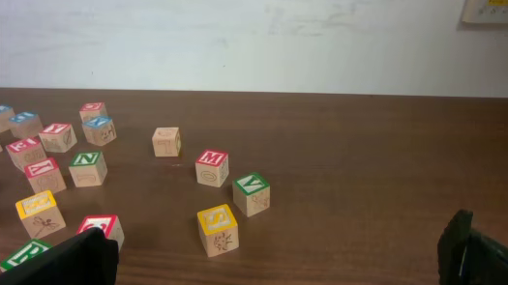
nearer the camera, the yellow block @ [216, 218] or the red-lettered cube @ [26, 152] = yellow block
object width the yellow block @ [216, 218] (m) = 0.030
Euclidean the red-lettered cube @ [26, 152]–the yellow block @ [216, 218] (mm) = 276
